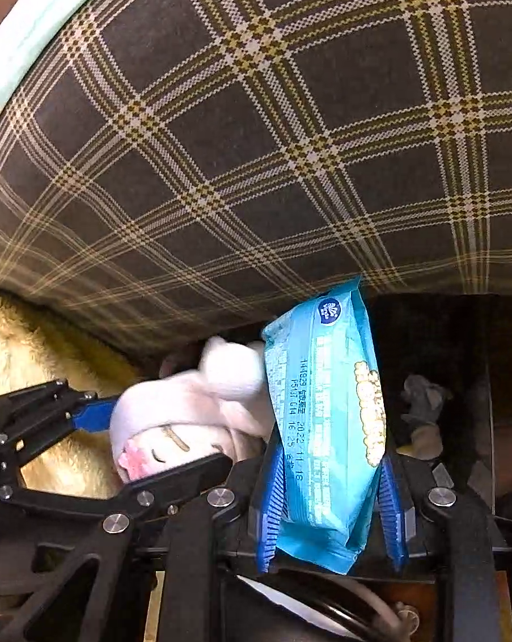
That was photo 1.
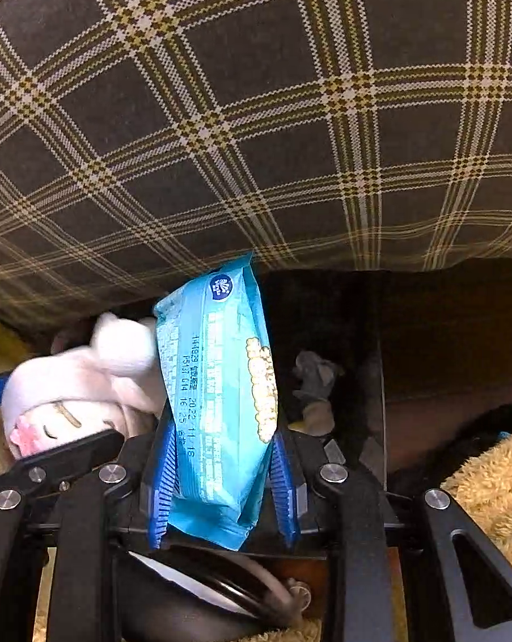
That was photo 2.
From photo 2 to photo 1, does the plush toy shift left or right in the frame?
right
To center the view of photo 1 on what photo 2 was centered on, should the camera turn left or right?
right
